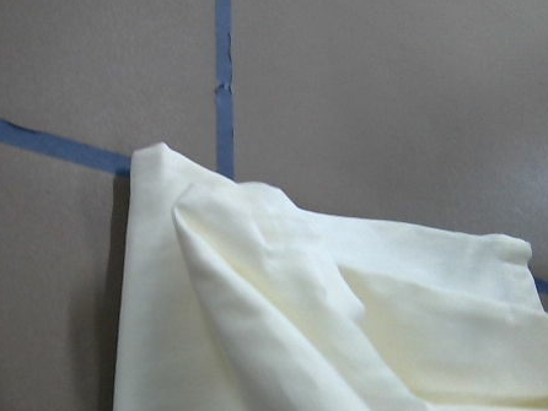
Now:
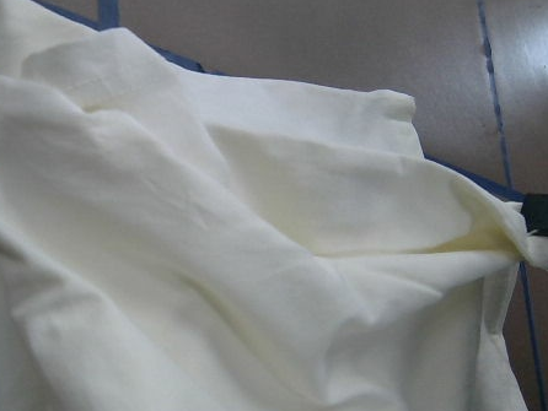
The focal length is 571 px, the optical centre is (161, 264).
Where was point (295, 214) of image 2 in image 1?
[392, 351]
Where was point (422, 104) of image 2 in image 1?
[529, 229]
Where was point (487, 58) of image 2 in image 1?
out of view
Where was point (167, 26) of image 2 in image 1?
[274, 178]
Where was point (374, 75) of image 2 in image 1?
[475, 204]
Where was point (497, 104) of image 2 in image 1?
out of view
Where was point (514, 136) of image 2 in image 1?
out of view
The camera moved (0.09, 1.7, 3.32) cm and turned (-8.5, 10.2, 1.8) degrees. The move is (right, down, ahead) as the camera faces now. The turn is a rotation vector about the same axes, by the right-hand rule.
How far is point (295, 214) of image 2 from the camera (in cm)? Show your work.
Match in image 1: (392, 351)
Lens distortion: small
Without the rotation = (392, 351) rotated by (8.5, -10.2, -1.8) degrees = (280, 258)
Shift in y = 258 - 214 = 44 px
Pixels from centre = 258 - 264 = -6 px
Depth = (focal length × move down - pixels from centre × move ahead) / shift = (571 × 1.7 - (-6) × 3.32) / 44 = (970.7 - (-19.92)) / 44 = 990.62 / 44 = 22.5 cm
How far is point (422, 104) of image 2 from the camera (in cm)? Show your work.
Match in image 1: (529, 229)
Lens distortion: small
Without the rotation = (529, 229) rotated by (8.5, -10.2, -1.8) degrees = (402, 140)
Shift in y = 140 - 104 = 36 px
Pixels from centre = 140 - 264 = -124 px
Depth = (focal length × move down - pixels from centre × move ahead) / shift = (571 × 1.7 - (-124) × 3.32) / 36 = (970.7 - (-411.68)) / 36 = 1382.38 / 36 = 38.4 cm
